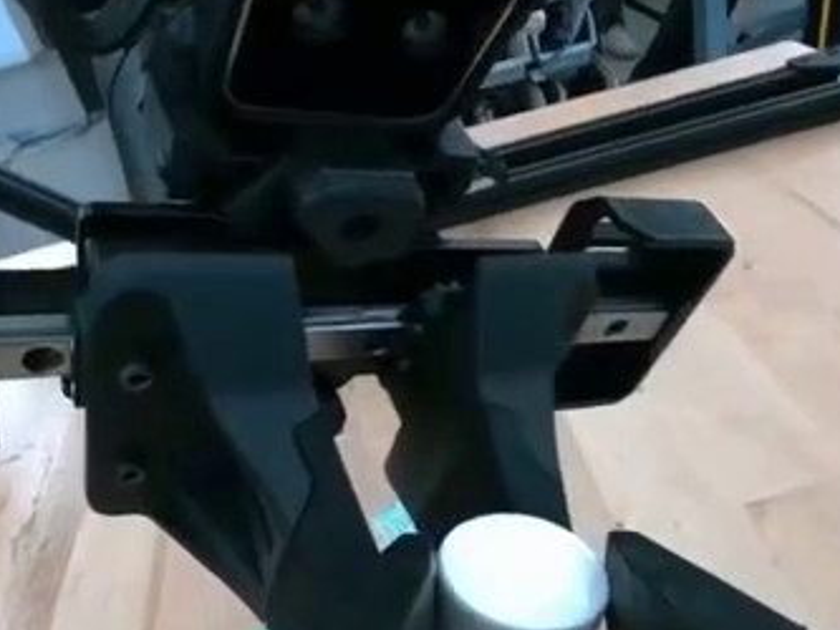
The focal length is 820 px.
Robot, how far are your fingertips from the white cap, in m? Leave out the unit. 0.007
